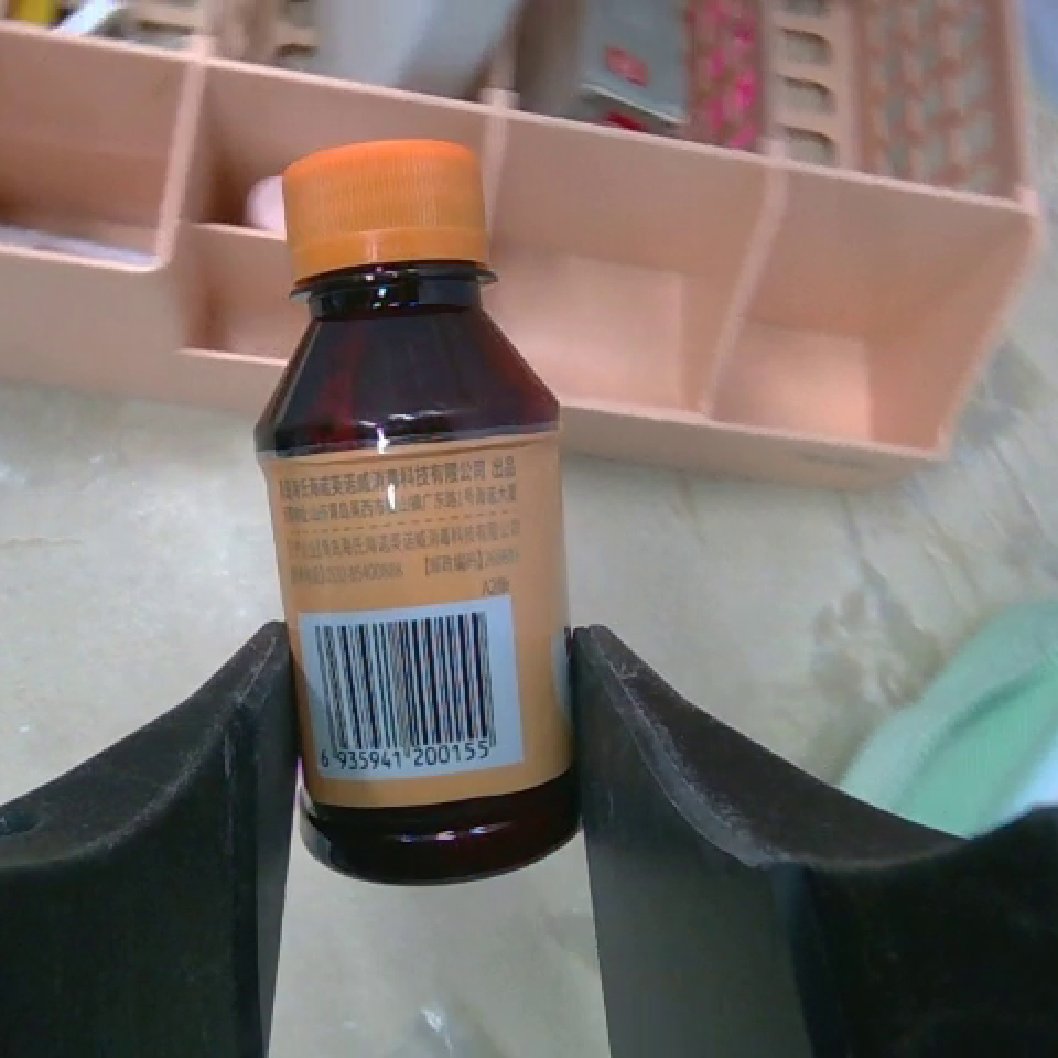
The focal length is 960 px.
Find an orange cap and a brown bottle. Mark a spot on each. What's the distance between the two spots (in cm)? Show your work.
Orange cap: pixel (382, 199), depth ≈ 11.8 cm
Brown bottle: pixel (408, 428), depth ≈ 11.4 cm
Offset across the image ≈ 2.9 cm
Depth offset = 11.8 - 11.4 = 0.4 cm
Straight-line distance = √(offset across the image² + depth offset²) = √(2.9² + 0.4²) = 2.9 cm
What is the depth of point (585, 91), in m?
0.27
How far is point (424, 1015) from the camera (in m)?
0.28
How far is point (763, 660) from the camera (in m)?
0.33
